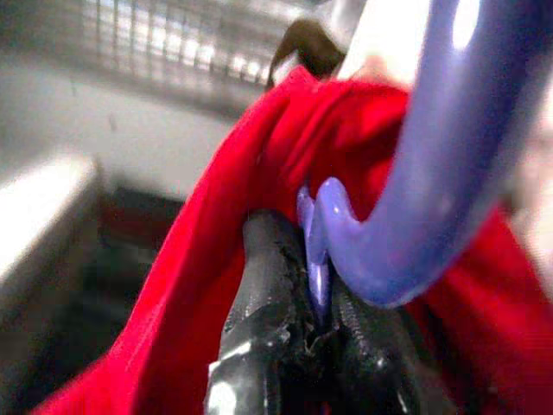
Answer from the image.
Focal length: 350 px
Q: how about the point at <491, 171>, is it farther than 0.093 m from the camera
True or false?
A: false
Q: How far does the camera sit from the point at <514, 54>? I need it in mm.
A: 63 mm
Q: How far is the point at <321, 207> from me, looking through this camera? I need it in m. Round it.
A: 0.07 m
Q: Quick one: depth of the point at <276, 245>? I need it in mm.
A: 72 mm
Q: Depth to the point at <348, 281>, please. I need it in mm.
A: 61 mm
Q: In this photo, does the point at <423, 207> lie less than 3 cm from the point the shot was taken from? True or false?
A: false
